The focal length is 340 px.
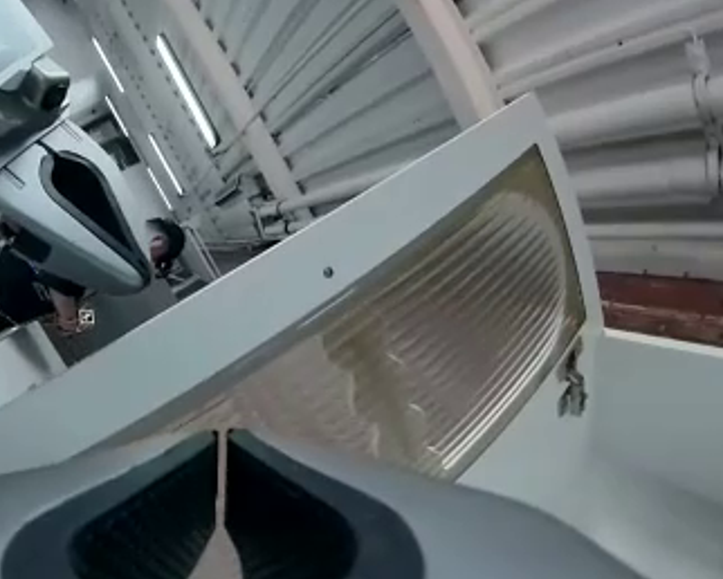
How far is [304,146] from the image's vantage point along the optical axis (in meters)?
2.402

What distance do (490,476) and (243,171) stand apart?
306.6 cm

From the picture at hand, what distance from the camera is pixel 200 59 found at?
7.200 ft

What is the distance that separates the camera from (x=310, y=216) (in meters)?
2.212

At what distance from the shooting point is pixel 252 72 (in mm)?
2251

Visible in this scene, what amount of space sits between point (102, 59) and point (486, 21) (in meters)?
3.924

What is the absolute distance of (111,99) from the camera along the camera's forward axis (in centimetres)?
276.3

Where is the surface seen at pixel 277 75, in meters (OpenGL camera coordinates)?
(-0.491, 1.490, -2.071)

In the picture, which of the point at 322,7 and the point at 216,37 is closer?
the point at 322,7

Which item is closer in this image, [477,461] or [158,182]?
[477,461]

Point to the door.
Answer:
(412, 310)

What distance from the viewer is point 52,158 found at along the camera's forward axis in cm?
12.1

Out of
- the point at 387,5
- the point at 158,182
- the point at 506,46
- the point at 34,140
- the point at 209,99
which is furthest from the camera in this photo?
the point at 158,182

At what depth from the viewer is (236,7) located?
1.865 m

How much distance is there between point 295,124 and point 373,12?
1119 millimetres

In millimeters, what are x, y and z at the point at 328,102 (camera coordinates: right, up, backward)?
(-139, 1136, -1936)

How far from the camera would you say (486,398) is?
1.131ft

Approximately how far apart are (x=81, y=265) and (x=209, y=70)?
2.897 metres
